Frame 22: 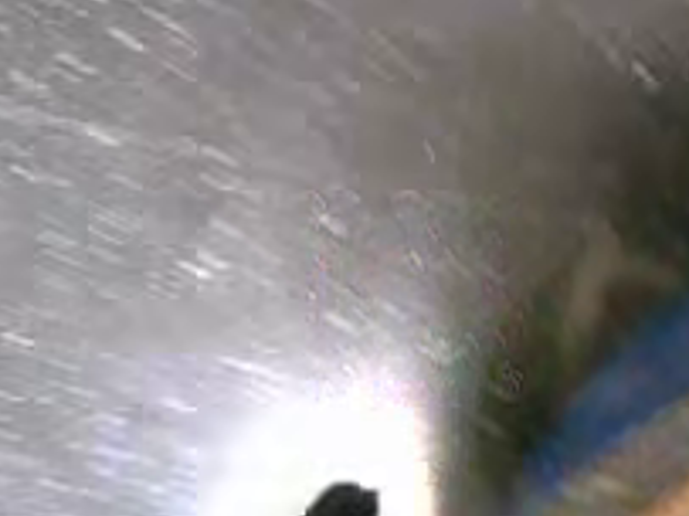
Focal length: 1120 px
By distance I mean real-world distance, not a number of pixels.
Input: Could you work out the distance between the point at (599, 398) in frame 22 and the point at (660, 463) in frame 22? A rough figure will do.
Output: About 5 cm
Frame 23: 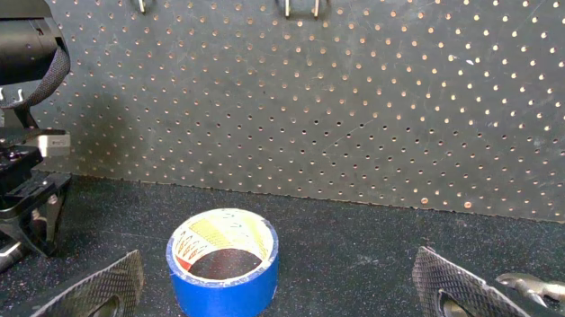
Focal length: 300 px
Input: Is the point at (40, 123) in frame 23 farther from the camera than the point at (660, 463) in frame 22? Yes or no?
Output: Yes
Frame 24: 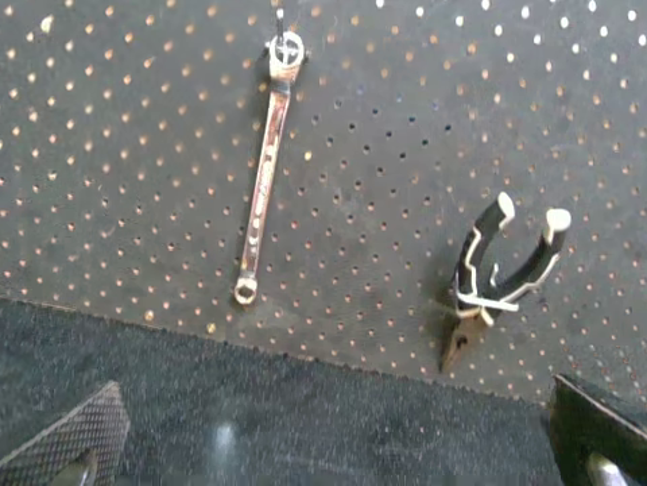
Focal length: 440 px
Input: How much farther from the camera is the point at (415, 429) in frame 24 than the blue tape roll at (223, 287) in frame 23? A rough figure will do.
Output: 13 cm
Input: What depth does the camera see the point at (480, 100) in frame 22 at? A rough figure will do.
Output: About 12 cm
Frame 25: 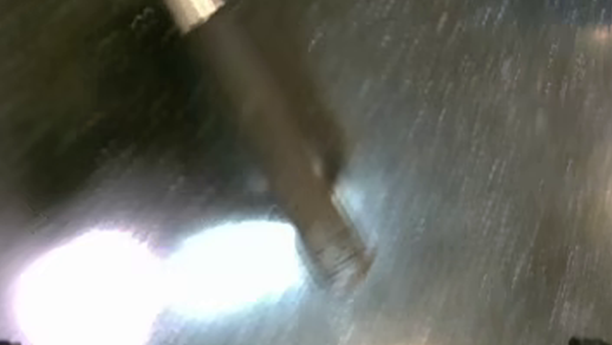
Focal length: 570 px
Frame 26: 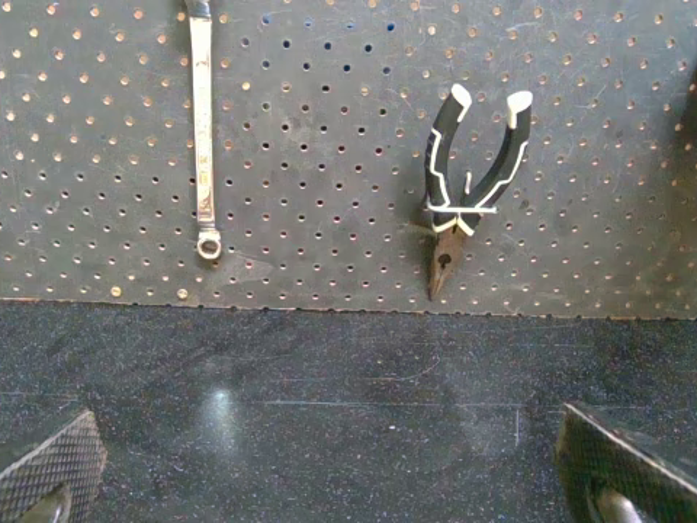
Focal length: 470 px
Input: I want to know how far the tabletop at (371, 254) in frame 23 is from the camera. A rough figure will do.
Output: About 29 cm
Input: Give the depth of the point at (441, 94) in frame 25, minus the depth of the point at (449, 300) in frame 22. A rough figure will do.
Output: 4 cm
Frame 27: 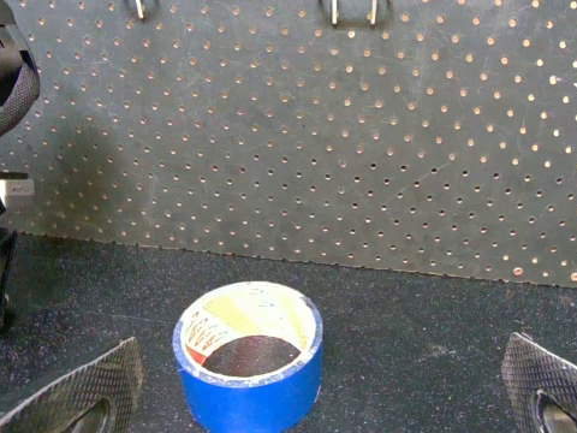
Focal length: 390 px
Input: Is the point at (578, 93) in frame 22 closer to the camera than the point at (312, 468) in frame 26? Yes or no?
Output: Yes
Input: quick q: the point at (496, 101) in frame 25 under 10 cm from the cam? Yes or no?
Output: No
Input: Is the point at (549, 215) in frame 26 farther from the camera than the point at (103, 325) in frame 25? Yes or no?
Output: Yes
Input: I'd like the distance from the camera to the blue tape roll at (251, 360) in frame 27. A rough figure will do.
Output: About 28 cm
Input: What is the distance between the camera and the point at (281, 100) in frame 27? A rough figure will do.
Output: About 33 cm
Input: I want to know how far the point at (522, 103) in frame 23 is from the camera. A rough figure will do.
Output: About 30 cm
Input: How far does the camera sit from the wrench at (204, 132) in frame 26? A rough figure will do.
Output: About 31 cm
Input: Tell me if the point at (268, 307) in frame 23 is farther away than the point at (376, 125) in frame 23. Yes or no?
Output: No
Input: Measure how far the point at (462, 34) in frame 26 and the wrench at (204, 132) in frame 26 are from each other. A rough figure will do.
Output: About 18 cm
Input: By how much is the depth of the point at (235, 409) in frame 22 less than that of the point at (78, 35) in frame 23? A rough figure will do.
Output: 20 cm
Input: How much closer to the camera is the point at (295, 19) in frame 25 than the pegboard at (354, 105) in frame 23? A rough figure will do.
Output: 17 cm
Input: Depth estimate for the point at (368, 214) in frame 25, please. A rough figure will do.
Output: About 17 cm
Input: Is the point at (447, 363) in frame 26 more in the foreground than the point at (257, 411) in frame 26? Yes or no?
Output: No
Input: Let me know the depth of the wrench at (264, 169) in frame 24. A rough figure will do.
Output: About 31 cm
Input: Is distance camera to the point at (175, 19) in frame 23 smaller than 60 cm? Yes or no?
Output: Yes
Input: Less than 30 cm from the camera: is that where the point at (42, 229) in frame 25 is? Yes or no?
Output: Yes
